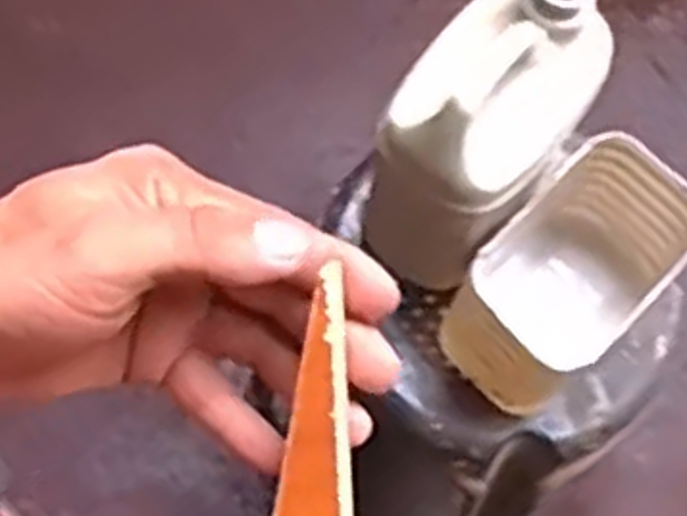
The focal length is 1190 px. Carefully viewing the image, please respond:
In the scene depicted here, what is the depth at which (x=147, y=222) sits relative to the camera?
13.04 inches

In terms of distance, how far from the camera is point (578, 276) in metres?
1.00

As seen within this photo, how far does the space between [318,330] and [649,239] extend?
26.97 inches

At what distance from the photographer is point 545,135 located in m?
0.84

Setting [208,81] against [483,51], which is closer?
[483,51]

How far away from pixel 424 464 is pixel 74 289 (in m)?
1.10

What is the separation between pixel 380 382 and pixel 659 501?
3.832 feet

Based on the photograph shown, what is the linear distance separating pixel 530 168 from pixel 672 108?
833 mm

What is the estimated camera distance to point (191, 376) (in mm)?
376

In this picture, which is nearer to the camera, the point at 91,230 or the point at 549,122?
the point at 91,230

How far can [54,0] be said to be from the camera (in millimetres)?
1533

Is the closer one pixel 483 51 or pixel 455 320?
pixel 483 51

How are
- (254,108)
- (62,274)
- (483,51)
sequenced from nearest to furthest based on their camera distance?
(62,274), (483,51), (254,108)

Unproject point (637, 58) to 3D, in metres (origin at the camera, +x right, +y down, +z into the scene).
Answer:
(0.387, -0.261, 1.610)

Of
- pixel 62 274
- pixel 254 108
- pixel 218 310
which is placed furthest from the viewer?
pixel 254 108

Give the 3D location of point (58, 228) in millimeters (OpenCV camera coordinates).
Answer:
(-79, -8, 328)

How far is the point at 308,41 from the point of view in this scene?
1502 mm

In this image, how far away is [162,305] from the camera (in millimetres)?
378

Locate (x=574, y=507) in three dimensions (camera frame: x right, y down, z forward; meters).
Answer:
(0.267, 0.289, 1.385)

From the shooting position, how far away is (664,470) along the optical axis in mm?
1453

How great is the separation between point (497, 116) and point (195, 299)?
0.49 m

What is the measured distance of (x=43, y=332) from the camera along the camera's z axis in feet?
1.09
